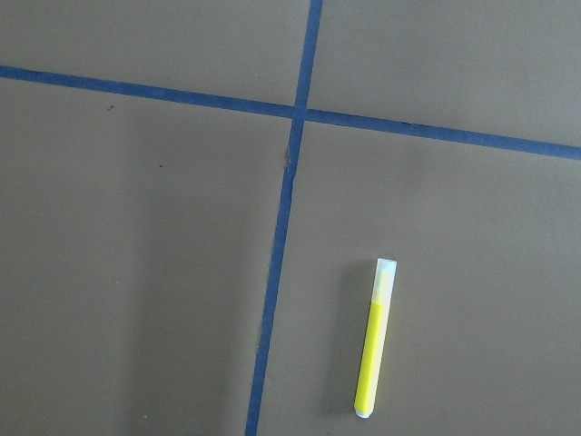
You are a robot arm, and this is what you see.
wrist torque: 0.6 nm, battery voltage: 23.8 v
Does the gap between the lens and the spot at (93, 90) exceed 0.9m?
Answer:
no
Camera-to-yellow pen seen at (374, 339) range?
Answer:
0.351m
how about the spot at (103, 91), is it farther than 0.6m from the camera
Answer:
no
What distance separates the spot at (24, 153) from the camera?
Answer:
0.363m
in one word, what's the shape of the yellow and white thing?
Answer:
cylindrical
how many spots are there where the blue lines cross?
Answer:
there's just one.
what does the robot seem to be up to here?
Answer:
probably picking something up
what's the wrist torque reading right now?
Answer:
it's 0.6 nm
